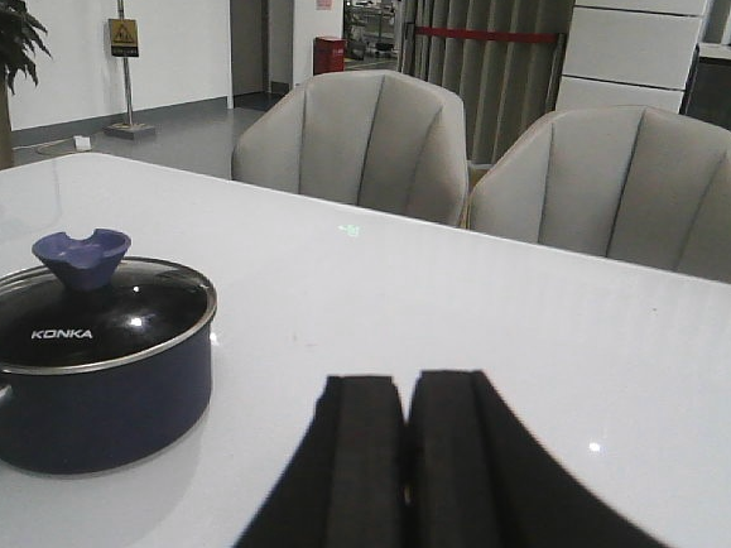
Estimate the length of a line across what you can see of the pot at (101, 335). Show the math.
True size: about 16.6 cm
Edges: (103, 230), (103, 469)
Size in the image = 469 - 230 = 239 px
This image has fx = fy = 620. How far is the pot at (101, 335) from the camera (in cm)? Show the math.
Depth = focal length * true size / size in the image = 620 * 16.6 / 239 = 43.1 cm
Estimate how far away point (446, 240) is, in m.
0.89
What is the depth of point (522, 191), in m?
1.14
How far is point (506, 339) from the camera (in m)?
0.64
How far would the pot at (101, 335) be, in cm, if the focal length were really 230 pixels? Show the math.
Depth = focal length * true size / size in the image = 230 * 16.6 / 239 = 16.0 cm
